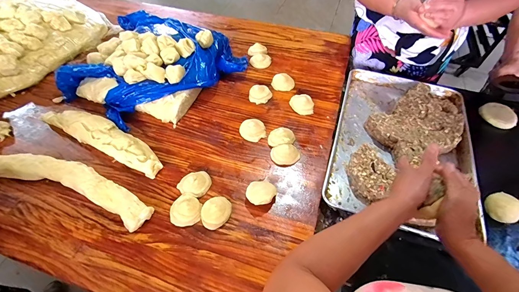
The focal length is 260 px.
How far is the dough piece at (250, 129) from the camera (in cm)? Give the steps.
Edge pixels: (238, 130), (265, 130)
True size: about 8.8 cm
Size in pixels = 265 - 238 = 27 px
Distance = focal length * true size / size in pixels = 260 * 8.8 / 27 = 84.7 cm
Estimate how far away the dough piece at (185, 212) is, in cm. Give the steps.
Edge pixels: (185, 193), (185, 226)
True size: about 8.6 cm
Size in pixels = 226 - 193 = 33 px
Distance = focal length * true size / size in pixels = 260 * 8.6 / 33 = 67.8 cm
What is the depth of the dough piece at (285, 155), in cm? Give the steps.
Edge pixels: (270, 155), (300, 155)
True size: about 9.2 cm
Size in pixels = 300 - 270 = 30 px
Distance = focal length * true size / size in pixels = 260 * 9.2 / 30 = 79.7 cm
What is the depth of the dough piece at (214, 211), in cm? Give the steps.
Edge pixels: (215, 196), (215, 229)
True size: about 8.6 cm
Size in pixels = 229 - 196 = 33 px
Distance = focal length * true size / size in pixels = 260 * 8.6 / 33 = 67.8 cm
